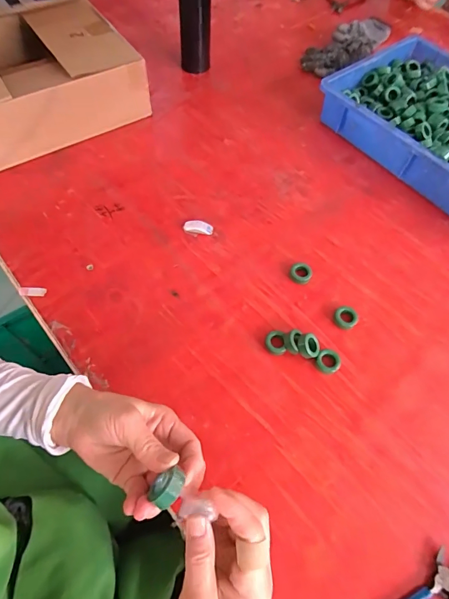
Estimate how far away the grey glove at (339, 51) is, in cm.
86.9
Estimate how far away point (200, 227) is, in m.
0.594
